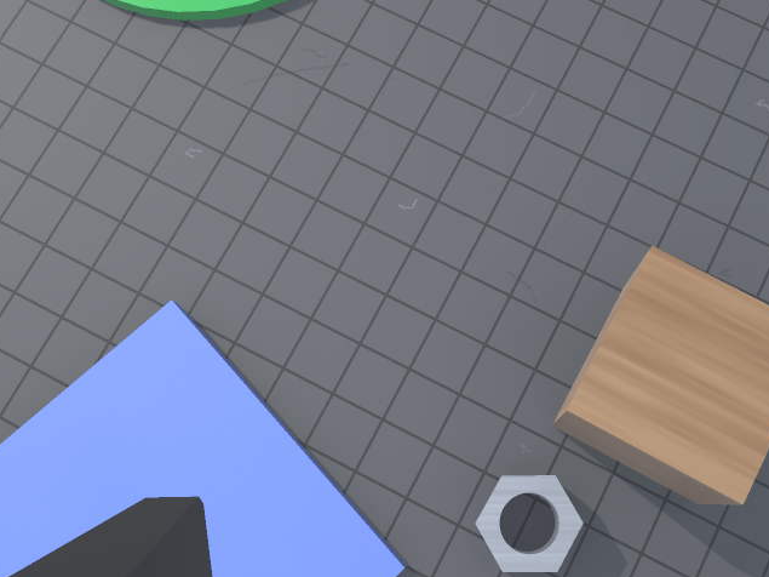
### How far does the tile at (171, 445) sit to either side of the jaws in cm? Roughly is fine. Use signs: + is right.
-7

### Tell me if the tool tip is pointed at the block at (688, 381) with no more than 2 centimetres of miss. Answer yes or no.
no

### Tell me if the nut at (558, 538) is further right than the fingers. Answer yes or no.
yes

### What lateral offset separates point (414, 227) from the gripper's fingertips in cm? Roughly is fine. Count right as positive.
-2

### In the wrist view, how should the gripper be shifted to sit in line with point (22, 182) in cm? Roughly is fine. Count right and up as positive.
[-11, 4]

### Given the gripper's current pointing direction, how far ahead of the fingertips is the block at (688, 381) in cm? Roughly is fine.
4

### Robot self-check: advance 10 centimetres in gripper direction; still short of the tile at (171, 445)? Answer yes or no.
no

